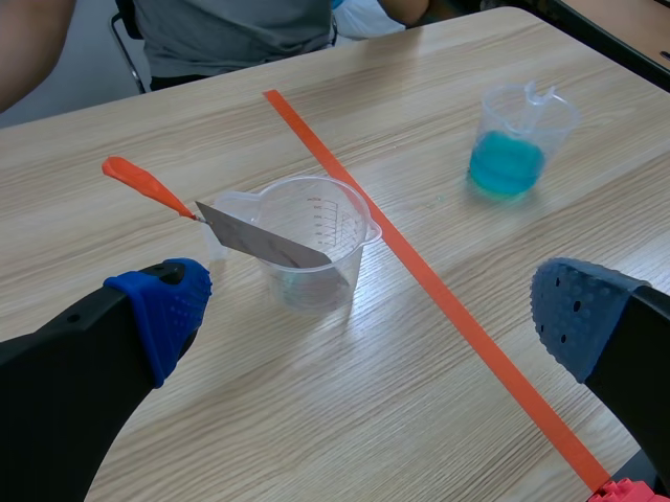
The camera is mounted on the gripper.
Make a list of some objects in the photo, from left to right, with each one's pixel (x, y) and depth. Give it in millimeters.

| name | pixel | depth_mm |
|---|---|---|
| orange-handled palette knife | [235, 233] | 265 |
| clear plastic measuring cup | [326, 214] | 349 |
| cup with blue liquid | [520, 129] | 387 |
| orange tape strip | [581, 460] | 301 |

